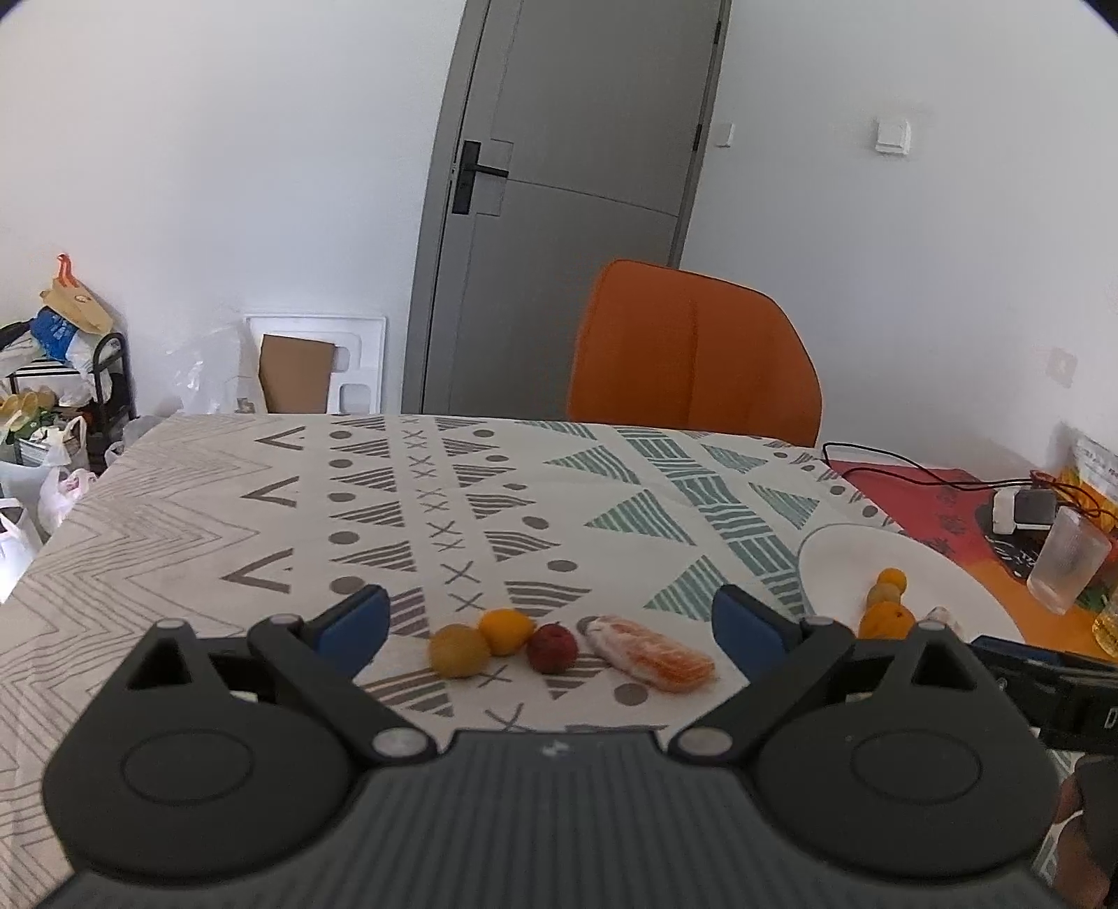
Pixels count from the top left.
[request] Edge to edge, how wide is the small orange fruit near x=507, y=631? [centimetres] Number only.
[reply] 2.5
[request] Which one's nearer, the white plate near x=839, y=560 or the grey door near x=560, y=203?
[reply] white plate
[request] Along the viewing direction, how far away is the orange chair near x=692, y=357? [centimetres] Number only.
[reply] 81.9
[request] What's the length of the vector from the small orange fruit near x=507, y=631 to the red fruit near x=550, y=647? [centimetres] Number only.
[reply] 2.2
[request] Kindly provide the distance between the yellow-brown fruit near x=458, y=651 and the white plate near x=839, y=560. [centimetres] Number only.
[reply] 27.0
